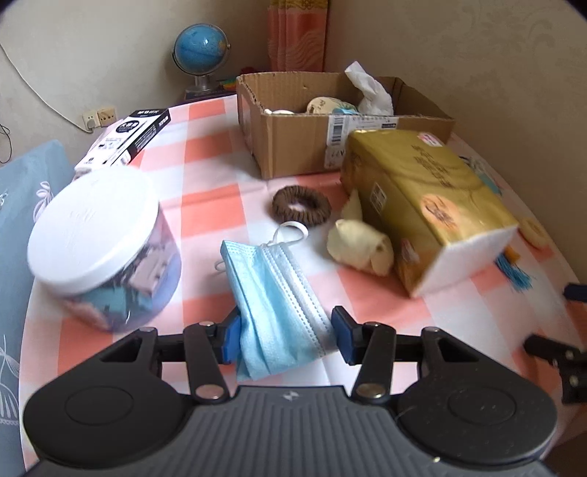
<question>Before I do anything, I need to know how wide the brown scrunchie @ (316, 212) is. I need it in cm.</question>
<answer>About 4.6 centimeters</answer>
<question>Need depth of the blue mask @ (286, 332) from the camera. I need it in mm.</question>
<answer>About 128 millimeters</answer>
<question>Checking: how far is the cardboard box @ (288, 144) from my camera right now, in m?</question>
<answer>About 0.223 meters</answer>
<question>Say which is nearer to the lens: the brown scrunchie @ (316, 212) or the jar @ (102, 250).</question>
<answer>The jar</answer>
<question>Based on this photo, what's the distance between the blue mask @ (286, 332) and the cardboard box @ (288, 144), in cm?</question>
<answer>About 16.0 centimeters</answer>
